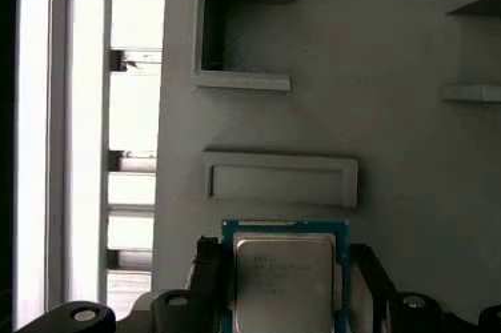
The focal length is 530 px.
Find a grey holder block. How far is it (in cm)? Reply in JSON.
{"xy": [269, 179], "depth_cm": 19.4}
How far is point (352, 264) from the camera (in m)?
0.144
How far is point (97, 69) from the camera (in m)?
0.210
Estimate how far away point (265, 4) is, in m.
0.203
